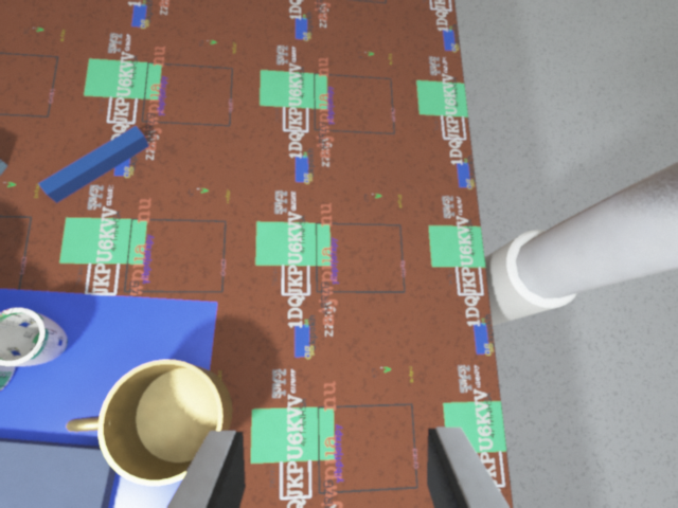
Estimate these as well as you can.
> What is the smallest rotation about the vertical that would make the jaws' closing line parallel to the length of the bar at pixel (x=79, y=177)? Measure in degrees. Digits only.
40
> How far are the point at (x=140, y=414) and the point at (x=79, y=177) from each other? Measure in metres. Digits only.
0.246
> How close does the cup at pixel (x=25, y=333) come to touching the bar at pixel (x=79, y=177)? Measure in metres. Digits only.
0.124
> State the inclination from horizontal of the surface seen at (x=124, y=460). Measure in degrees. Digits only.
90
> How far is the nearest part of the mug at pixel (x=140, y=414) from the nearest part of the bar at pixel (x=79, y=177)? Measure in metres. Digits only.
0.210
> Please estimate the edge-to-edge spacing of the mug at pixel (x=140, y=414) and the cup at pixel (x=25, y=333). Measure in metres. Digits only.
0.059
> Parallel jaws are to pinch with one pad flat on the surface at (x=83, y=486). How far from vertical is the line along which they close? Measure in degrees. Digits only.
0
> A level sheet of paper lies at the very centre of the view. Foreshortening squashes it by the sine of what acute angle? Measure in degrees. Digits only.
72
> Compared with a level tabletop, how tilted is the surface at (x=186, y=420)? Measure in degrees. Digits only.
0
